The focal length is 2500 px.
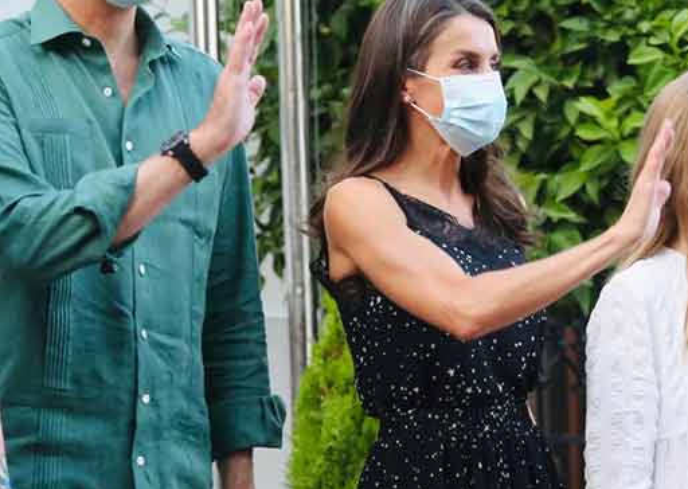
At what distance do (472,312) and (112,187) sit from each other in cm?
66

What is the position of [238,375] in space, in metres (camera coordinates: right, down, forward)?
(-0.19, 0.23, 4.46)

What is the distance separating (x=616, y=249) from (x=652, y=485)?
0.62m

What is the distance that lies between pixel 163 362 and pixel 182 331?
87 millimetres

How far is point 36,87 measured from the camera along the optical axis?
4.22m

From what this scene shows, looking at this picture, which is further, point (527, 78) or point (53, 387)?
point (527, 78)

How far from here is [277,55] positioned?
720 centimetres

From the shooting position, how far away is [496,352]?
4453 mm

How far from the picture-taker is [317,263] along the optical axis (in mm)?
4588

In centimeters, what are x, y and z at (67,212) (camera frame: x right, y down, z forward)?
(-44, -5, 394)

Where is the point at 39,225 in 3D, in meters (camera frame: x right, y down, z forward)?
(-0.48, -0.03, 3.97)

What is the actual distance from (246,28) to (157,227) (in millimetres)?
424

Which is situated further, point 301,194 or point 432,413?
point 301,194

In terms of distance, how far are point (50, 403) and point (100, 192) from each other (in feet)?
1.26

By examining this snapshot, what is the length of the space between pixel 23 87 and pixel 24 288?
1.12ft

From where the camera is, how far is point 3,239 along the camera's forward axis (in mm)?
4025

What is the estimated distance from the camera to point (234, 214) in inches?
179

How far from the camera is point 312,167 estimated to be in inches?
274

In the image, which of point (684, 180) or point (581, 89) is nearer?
point (684, 180)

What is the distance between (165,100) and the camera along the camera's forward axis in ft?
14.4

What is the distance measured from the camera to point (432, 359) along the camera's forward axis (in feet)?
14.4
